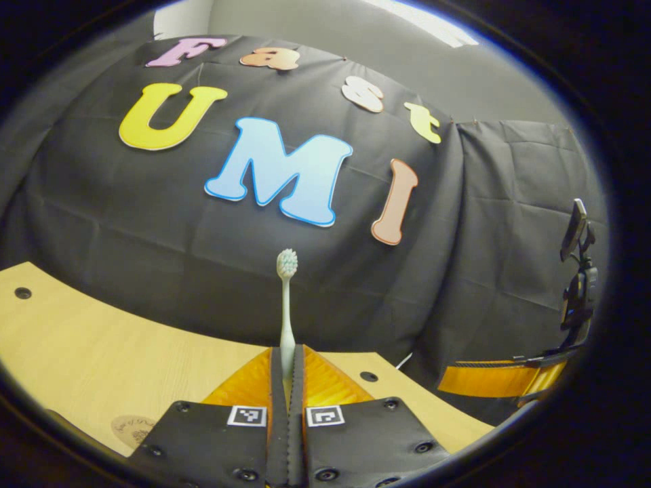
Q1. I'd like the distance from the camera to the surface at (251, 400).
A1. Approximately 0.060 metres.

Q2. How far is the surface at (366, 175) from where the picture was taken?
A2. Roughly 0.766 metres.

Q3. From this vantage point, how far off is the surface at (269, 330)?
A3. Somewhere near 0.658 metres.

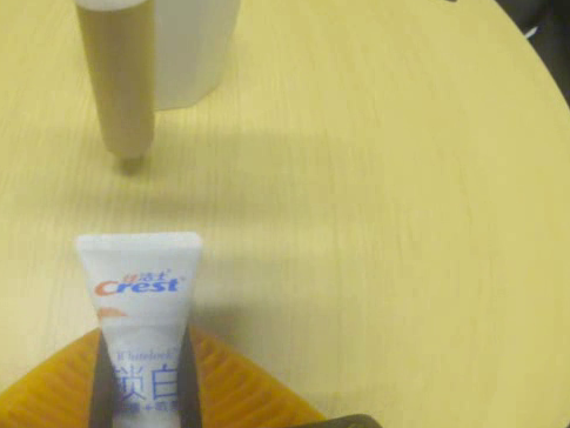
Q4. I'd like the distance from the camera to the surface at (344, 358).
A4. Approximately 0.165 metres.

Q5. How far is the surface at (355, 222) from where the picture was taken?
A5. Roughly 0.188 metres.

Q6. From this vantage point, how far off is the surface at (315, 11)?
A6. Somewhere near 0.241 metres.

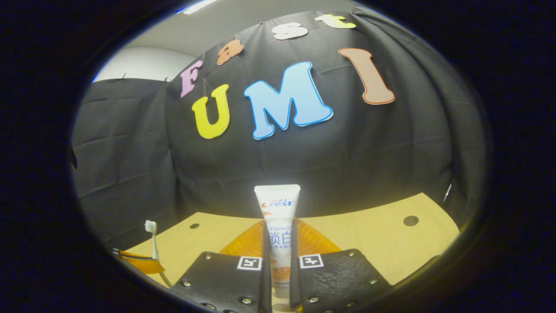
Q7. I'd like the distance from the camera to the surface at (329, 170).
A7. Approximately 0.487 metres.

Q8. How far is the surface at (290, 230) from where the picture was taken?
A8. Roughly 0.118 metres.

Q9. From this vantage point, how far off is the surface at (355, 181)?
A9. Somewhere near 0.456 metres.

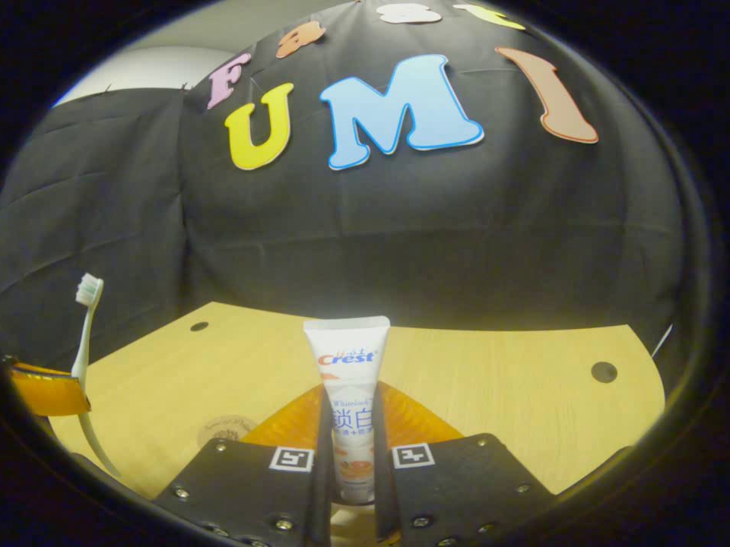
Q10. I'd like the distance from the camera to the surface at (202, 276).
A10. Approximately 0.844 metres.

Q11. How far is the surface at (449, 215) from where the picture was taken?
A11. Roughly 0.430 metres.

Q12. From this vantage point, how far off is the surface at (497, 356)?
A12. Somewhere near 0.296 metres.

